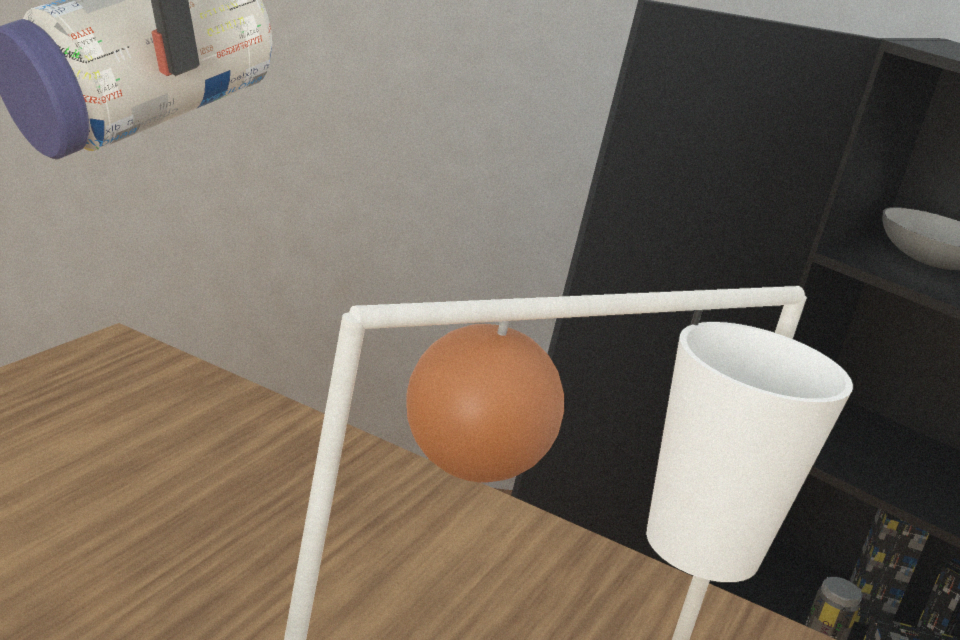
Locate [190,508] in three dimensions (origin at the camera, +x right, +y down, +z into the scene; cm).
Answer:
(-21.5, 14.0, 87.0)

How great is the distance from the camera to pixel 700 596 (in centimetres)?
63.5

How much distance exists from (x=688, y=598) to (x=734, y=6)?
2009 mm

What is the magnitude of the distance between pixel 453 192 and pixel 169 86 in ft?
6.454

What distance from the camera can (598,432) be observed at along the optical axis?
5.622 feet

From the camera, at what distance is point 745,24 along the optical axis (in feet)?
4.958

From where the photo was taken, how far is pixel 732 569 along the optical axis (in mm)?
527

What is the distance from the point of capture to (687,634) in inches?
25.38

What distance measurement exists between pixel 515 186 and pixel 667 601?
5.635ft

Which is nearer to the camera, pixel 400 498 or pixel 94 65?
pixel 94 65

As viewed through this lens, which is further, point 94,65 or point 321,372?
point 321,372

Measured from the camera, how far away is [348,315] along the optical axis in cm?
43.4

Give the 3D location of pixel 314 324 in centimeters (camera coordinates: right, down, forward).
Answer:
(-36.8, 1.0, 260.2)

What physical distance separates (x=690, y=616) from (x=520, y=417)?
23.9cm

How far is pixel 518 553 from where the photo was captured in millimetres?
907

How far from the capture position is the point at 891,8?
8.123 feet

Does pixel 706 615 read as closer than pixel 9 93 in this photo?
No
